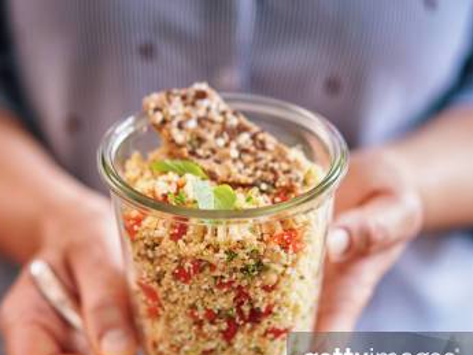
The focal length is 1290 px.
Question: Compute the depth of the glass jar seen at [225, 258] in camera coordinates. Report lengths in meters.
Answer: Roughly 0.464 meters from the viewpoint.

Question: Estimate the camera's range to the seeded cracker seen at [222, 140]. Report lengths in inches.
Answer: About 19.2 inches.

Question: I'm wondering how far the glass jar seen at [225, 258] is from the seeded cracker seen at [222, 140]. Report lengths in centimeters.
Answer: 5.2 centimeters

